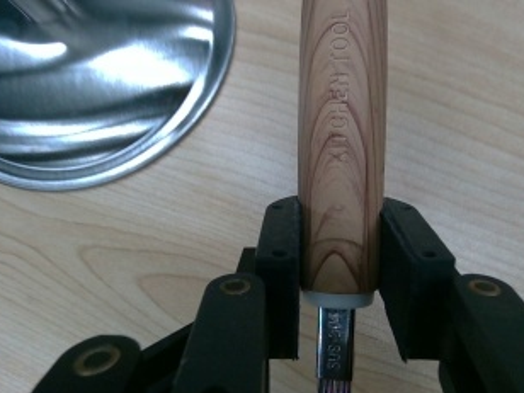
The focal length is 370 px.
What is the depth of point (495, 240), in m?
0.149
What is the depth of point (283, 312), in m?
0.076
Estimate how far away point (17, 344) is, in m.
0.145
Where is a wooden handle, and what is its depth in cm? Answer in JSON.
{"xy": [344, 34], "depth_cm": 8.9}
